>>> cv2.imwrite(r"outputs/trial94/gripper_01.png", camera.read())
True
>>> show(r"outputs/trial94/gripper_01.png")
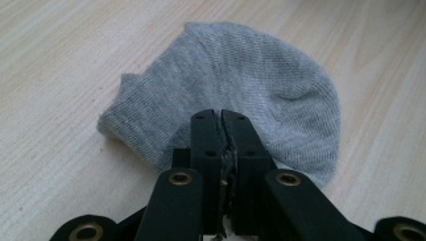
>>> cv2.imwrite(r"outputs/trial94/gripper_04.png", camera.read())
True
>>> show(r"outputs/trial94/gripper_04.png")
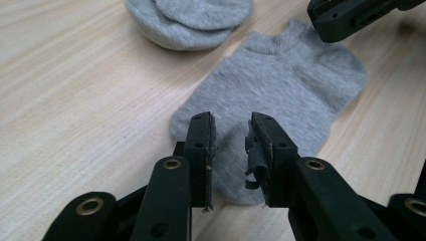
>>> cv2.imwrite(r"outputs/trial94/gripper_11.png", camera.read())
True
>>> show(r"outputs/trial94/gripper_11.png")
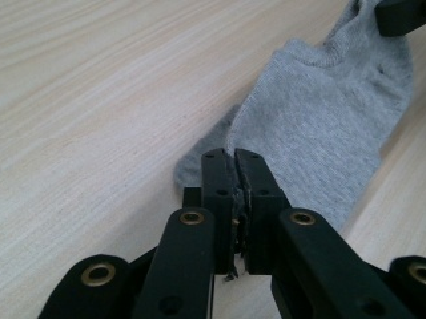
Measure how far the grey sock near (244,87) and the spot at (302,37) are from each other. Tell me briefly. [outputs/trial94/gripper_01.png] That's roughly 0.060 metres.
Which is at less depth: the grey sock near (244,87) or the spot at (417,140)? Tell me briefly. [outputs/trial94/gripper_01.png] The grey sock near (244,87) is closest.
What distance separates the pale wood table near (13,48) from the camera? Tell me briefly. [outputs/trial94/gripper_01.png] Depth: 0.123 metres.
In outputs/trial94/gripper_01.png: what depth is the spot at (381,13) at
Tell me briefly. Estimated at 0.171 metres.
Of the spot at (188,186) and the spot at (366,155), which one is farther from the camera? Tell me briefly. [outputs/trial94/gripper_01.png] The spot at (366,155) is the more distant one.
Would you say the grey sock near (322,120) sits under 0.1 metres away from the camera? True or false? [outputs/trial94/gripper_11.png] False
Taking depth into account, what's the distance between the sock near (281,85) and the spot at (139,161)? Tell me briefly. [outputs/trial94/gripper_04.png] I get 0.097 metres.
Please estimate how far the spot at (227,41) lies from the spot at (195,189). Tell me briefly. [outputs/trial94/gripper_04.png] They're about 0.118 metres apart.
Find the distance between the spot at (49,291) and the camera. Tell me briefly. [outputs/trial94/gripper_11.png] 0.117 metres or so.
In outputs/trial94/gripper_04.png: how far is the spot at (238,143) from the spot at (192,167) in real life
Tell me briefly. Estimated: 0.035 metres.
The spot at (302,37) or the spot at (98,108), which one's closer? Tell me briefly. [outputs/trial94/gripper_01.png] It's the spot at (98,108).
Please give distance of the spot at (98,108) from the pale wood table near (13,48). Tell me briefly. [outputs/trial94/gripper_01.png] The distance is about 0.051 metres.
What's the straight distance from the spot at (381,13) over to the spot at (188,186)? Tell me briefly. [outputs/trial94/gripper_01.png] Looks like 0.165 metres.
